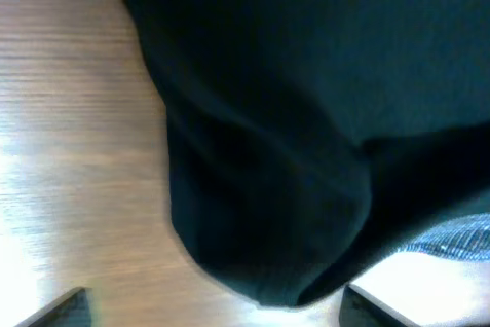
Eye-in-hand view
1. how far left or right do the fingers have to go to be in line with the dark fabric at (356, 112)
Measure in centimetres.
4.8 to the right
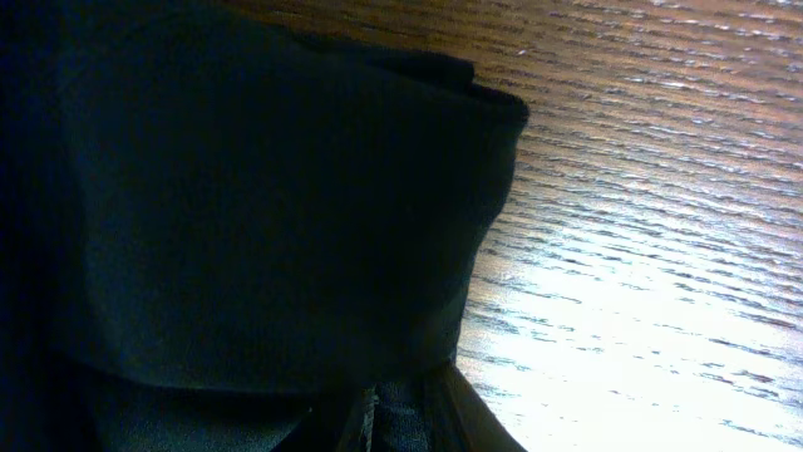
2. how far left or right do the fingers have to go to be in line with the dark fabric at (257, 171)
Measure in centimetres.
2.8 to the left
